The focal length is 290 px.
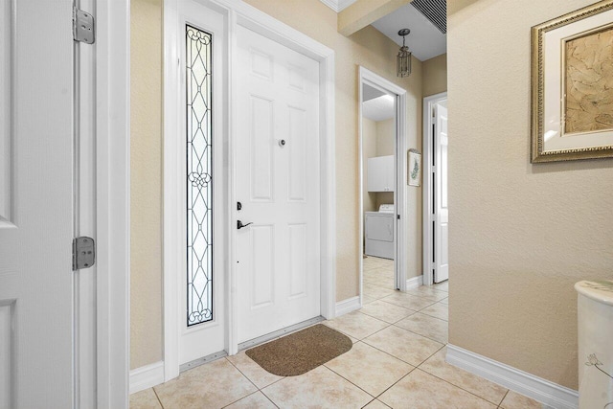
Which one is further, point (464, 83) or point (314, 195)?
point (314, 195)

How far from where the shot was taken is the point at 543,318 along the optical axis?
5.11 feet

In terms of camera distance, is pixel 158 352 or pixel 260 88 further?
pixel 260 88

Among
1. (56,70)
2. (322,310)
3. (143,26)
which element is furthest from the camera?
(322,310)

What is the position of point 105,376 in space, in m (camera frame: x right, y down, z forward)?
(-0.63, 0.55, 0.92)

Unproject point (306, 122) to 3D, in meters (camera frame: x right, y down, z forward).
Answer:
(0.00, -0.71, 2.51)

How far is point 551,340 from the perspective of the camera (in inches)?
60.3

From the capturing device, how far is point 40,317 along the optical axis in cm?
79

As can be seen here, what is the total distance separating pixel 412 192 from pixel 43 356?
11.3 feet

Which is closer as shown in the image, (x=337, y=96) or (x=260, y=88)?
(x=260, y=88)

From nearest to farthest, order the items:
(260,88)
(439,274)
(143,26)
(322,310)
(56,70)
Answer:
(56,70), (143,26), (260,88), (322,310), (439,274)

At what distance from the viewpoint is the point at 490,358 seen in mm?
1736

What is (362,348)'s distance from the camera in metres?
2.08

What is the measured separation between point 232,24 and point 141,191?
4.13ft

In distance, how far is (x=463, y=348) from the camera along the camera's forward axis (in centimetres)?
185

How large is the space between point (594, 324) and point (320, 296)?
6.04ft

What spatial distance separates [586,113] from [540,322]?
3.59 ft

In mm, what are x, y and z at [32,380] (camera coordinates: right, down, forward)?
(-739, 475, 783)

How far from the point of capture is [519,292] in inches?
64.4

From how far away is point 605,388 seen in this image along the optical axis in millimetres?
1074

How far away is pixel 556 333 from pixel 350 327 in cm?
136

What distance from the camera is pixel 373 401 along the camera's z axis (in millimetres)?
1523

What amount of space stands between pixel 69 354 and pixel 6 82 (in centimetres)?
76
